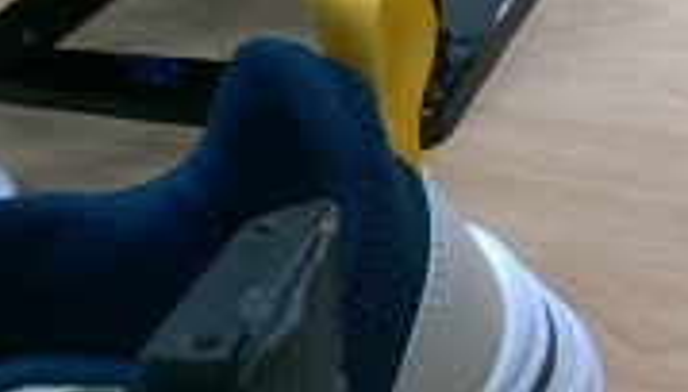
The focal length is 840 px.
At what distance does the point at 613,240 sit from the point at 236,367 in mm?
185

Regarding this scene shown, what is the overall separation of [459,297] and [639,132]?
141 millimetres

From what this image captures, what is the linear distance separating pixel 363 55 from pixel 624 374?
111mm

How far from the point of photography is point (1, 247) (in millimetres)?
162

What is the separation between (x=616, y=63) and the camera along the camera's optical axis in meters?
0.297

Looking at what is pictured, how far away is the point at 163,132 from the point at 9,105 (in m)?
0.092

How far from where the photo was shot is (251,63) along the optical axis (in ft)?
0.504

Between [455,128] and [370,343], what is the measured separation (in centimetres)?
16.8

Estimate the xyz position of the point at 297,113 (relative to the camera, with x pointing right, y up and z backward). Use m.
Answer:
(-0.007, 0.014, -0.143)

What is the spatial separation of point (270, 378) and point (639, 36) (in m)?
0.270

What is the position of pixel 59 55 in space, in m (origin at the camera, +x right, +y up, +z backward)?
(-0.122, 0.062, -0.398)

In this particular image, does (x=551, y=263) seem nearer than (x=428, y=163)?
Yes

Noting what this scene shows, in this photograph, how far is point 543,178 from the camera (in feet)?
0.861

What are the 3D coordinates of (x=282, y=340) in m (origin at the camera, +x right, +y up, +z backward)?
(-0.005, -0.013, -0.079)

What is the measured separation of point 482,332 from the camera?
0.160m

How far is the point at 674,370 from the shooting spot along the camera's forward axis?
19.5 cm

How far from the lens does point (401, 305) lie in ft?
0.460

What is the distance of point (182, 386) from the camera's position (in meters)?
0.071

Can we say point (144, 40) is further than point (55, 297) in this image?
Yes

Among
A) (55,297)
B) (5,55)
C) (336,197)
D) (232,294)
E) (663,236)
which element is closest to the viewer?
(232,294)

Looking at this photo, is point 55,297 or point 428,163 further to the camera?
point 428,163

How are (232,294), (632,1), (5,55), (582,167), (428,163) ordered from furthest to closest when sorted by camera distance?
(5,55) > (632,1) > (428,163) > (582,167) > (232,294)

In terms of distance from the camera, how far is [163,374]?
0.071 meters
